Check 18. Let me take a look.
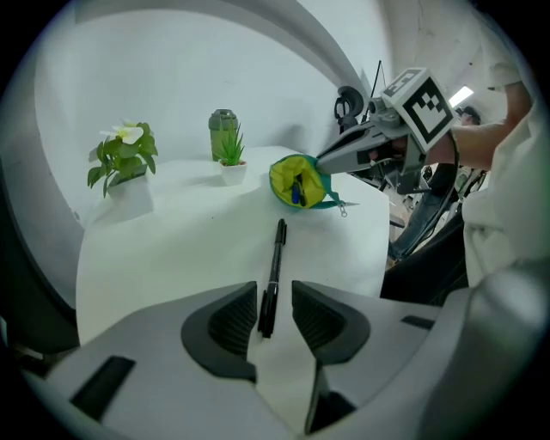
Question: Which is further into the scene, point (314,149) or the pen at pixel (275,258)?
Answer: point (314,149)

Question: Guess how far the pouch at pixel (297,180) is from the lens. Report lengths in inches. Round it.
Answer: 8 in

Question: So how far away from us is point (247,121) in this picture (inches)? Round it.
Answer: 21 in

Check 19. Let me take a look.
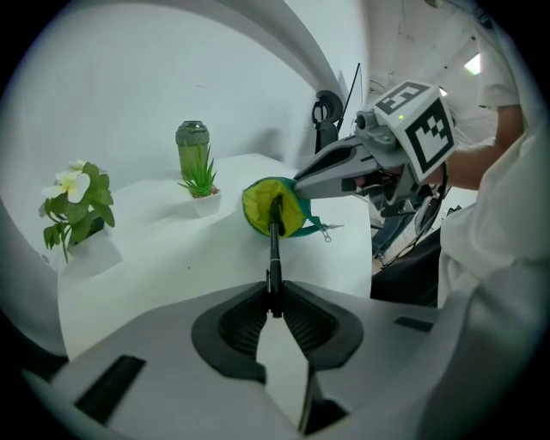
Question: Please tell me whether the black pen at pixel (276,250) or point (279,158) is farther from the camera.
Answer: point (279,158)

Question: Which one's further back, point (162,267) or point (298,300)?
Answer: point (162,267)

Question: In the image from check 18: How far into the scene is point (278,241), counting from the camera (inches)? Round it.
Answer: 6 in

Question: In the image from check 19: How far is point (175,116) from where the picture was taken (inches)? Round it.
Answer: 12 in

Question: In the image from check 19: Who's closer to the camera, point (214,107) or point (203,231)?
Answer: point (203,231)

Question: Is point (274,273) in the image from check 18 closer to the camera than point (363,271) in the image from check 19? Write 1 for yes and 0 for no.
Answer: 1

